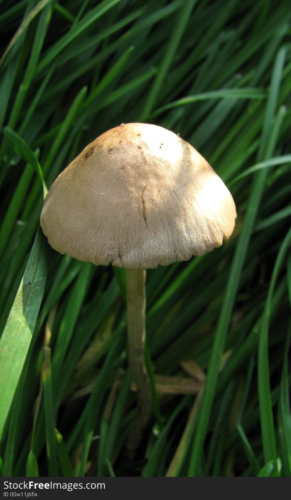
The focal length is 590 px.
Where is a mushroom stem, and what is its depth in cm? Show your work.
Location: (138, 353)
Edges: (134, 455), (135, 270)
Span in pixels = √((135 - 134)² + (455 - 270)²) = 185 px
True span ≈ 4.1 cm
Distance from the camera = focal length · true span / span in pixels = 590 · 4.1 / 185 = 13.1 cm
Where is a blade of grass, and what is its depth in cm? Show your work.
Location: (235, 271)
Edges: (190, 475), (283, 49)
Span in pixels = √((283 - 190)² + (475 - 49)²) = 436 px
True span ≈ 10.5 cm
Distance from the camera = focal length · true span / span in pixels = 590 · 10.5 / 436 = 14.2 cm
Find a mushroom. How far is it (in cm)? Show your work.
Location: (138, 218)
Edges: (133, 448), (140, 123)
Span in pixels = √((140 - 133)² + (448 - 123)²) = 325 px
True span ≈ 5.8 cm
Distance from the camera = focal length · true span / span in pixels = 590 · 5.8 / 325 = 10.5 cm
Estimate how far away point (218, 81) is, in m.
0.161
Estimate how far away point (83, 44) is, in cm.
14.4
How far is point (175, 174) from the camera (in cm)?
10.7
